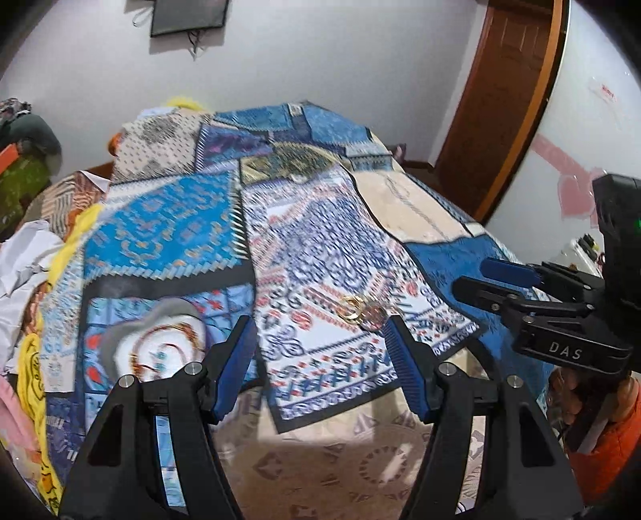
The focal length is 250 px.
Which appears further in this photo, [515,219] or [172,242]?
[515,219]

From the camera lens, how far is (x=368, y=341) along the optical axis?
6.88 inches

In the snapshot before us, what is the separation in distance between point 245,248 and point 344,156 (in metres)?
0.449

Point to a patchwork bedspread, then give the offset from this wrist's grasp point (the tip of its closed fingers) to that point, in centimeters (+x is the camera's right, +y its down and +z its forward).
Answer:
(168, 224), offset (-19.6, -7.8, 14.0)

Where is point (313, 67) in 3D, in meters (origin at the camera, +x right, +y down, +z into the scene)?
(-0.050, -1.152, 1.163)

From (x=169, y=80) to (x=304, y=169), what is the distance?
1.191 metres

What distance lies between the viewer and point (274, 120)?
710mm

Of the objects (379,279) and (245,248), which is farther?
(245,248)

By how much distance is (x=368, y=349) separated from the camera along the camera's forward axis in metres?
0.168

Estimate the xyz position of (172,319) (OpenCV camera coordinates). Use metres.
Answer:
(-0.122, 0.051, 0.171)

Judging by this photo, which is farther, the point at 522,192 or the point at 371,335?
the point at 522,192

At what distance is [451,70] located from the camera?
138.5cm

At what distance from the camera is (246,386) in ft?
0.464

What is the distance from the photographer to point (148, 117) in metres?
0.445

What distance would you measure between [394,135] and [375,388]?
2.039m

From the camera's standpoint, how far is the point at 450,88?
1529mm

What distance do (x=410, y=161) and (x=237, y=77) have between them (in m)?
1.637

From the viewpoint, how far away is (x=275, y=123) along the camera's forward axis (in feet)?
2.305

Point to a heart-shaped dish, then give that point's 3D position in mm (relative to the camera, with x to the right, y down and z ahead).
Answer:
(160,344), at (-128, 69, 156)
